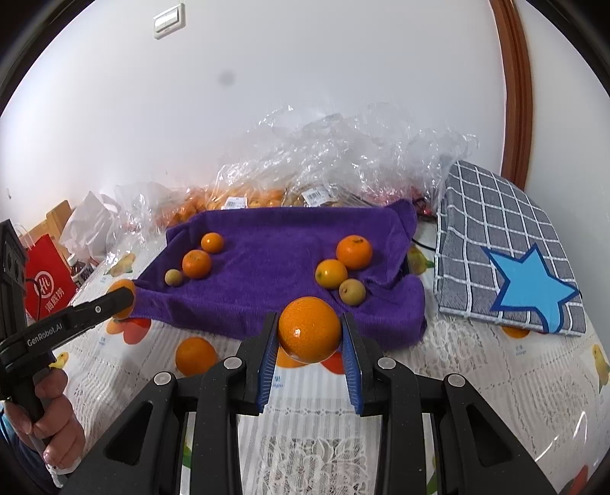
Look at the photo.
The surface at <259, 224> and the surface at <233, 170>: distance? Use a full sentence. A straight line from the surface at <259, 224> to the surface at <233, 170> would be 165 millimeters long.
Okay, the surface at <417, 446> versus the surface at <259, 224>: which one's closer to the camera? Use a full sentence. From the camera's viewpoint, the closer of the surface at <417, 446> and the surface at <259, 224> is the surface at <417, 446>.
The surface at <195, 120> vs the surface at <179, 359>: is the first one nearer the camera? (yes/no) No
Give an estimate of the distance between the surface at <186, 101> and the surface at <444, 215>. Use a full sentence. The distance from the surface at <186, 101> to the surface at <444, 215> is 584 millimeters.
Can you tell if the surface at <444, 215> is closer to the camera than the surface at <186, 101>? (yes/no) Yes
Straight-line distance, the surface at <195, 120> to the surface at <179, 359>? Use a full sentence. From the surface at <195, 120> to the surface at <179, 359> it is 512 millimeters.
